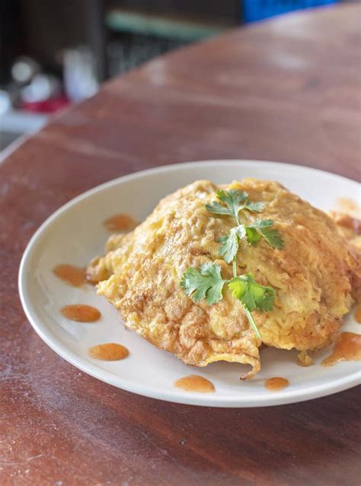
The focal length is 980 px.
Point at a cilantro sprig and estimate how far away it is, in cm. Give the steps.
Position in the image: (229, 250)
Endpoints: (243, 191), (257, 335)
Apparent size = √((257 - 243)² + (335 - 191)²) = 145 px
Actual size ≈ 8.5 cm
Depth = focal length × actual size / apparent size = 980 × 8.5 / 145 = 57.4 cm
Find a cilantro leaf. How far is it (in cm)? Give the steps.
Position in the image: (233, 203)
Endpoints: (206, 204), (263, 204)
Apparent size = 263 - 206 = 57 px
Actual size ≈ 3.6 cm
Depth = focal length × actual size / apparent size = 980 × 3.6 / 57 = 61.9 cm
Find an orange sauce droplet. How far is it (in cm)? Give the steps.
Position in the image: (109, 352)
Endpoints: (89, 352), (129, 352)
Apparent size = 129 - 89 = 40 px
Actual size ≈ 2.4 cm
Depth = focal length × actual size / apparent size = 980 × 2.4 / 40 = 58.8 cm
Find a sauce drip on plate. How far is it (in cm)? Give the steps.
Position in the image: (195, 384)
Endpoints: (174, 382), (214, 387)
Apparent size = √((214 - 174)² + (387 - 382)²) = 40 px
Actual size ≈ 2.3 cm
Depth = focal length × actual size / apparent size = 980 × 2.3 / 40 = 56.4 cm
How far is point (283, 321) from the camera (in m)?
0.57
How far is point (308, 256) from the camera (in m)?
0.59
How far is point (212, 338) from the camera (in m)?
0.57
